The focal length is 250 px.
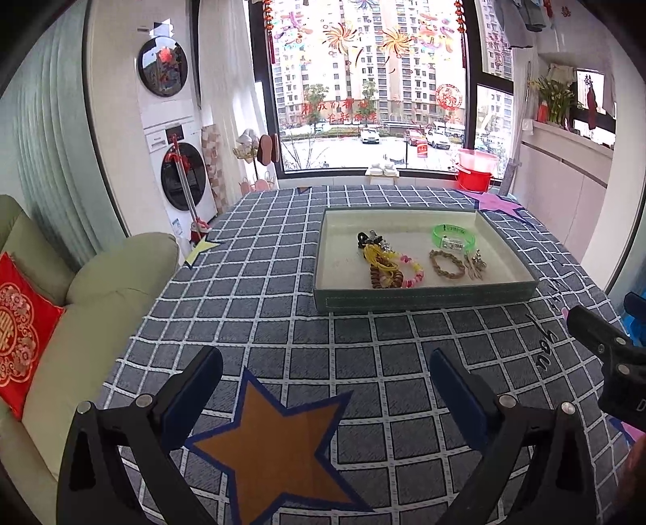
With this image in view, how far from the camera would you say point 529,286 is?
23.5 cm

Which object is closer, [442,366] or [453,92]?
[442,366]

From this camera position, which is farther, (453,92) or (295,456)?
(453,92)

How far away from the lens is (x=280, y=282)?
322 mm

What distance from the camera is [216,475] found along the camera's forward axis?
0.449 ft

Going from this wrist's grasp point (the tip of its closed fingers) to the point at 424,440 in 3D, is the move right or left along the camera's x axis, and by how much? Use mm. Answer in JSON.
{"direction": "right", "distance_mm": 78}

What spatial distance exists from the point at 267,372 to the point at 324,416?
6.9 centimetres

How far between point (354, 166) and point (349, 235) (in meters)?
1.912

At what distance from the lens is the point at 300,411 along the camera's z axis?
18.6 cm

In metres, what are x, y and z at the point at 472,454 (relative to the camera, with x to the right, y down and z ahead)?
(0.118, 0.142, 0.134)

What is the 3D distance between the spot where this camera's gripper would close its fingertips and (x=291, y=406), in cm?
10.1

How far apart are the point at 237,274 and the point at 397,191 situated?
42.3 cm

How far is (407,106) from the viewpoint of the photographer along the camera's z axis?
1661 millimetres

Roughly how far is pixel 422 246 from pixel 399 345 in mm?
185

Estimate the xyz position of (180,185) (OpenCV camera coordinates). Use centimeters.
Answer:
(-97.5, -60.8, 138.7)

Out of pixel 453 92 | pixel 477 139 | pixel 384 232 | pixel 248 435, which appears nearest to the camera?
pixel 248 435

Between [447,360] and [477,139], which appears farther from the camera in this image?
[477,139]

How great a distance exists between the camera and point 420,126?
69.12 inches

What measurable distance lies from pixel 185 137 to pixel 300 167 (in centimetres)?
107.6

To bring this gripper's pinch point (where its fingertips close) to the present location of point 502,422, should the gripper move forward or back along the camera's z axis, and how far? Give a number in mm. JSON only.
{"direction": "back", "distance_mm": 78}

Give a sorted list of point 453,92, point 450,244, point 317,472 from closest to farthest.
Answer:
point 317,472 < point 450,244 < point 453,92

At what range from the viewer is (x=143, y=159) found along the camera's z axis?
78.4 centimetres

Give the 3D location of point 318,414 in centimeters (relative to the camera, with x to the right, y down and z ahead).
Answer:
(-0.6, 11.4, 18.3)

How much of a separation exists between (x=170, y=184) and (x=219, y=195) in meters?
0.590

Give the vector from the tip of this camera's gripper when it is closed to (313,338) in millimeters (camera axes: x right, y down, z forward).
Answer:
(-12, 28, 116)

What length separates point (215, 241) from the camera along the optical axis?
432 millimetres

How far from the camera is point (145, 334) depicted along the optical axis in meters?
0.258
